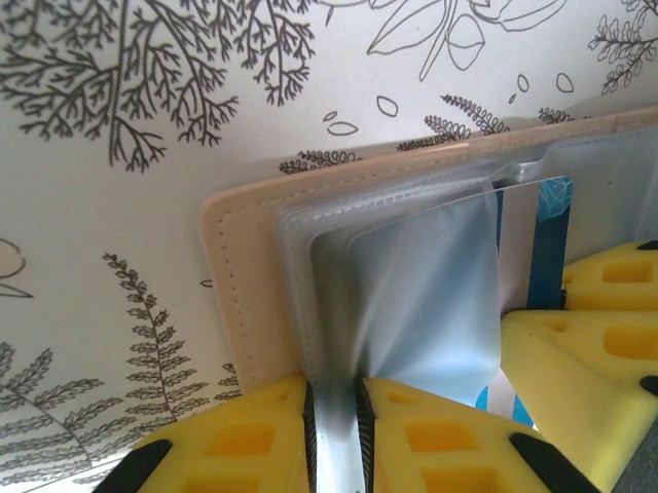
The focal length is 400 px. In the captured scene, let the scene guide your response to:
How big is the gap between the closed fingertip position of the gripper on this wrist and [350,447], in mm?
20

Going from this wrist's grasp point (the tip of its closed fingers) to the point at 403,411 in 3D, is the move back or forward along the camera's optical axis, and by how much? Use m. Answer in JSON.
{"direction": "back", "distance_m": 0.023}

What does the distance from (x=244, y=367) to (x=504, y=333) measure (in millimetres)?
65

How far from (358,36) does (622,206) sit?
0.09 m

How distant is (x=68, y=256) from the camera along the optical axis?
6.7cm

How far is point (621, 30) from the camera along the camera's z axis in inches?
3.70

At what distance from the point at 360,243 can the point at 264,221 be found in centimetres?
2.1

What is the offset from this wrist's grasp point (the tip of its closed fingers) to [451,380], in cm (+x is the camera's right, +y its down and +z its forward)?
(3.0, 0.1, 1.2)

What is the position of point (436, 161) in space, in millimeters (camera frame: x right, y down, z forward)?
(22, -18, 86)

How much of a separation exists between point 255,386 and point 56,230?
52mm

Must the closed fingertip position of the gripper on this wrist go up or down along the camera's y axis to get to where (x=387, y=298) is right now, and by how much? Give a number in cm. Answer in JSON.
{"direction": "up", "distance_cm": 2.3}

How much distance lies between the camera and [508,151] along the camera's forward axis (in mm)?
92

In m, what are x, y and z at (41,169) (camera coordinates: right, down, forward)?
(-0.044, -0.012, 0.060)

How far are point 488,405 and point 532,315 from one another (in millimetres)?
42

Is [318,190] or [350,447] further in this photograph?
[350,447]

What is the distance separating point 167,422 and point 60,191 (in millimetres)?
54

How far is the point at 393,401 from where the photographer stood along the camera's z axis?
0.08 m

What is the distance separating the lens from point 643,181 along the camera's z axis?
0.11m

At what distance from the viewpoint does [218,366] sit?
0.09 metres

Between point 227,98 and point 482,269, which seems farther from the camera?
point 482,269

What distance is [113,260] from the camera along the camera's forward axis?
7.0 cm

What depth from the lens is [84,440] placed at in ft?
0.27

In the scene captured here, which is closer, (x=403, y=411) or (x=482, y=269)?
(x=403, y=411)

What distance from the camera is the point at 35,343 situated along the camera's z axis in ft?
0.23

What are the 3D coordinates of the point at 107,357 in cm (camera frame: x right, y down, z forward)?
(-4.3, 2.1, 7.6)
